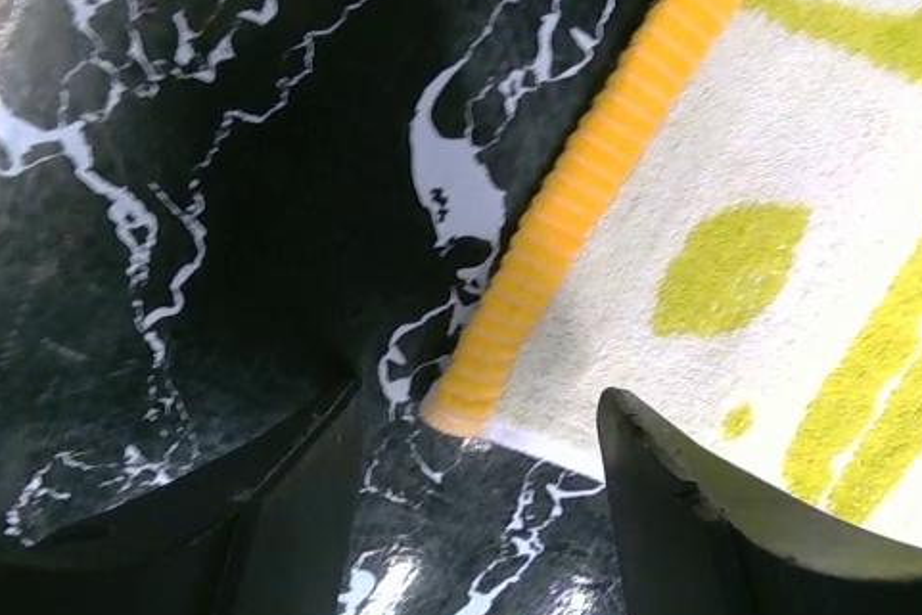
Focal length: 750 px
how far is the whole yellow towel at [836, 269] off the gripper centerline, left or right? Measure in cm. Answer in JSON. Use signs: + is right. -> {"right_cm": 8.3}
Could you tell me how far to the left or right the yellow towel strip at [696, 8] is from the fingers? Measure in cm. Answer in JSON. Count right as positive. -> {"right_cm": 3.9}
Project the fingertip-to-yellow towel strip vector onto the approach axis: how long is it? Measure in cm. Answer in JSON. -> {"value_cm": 4.6}
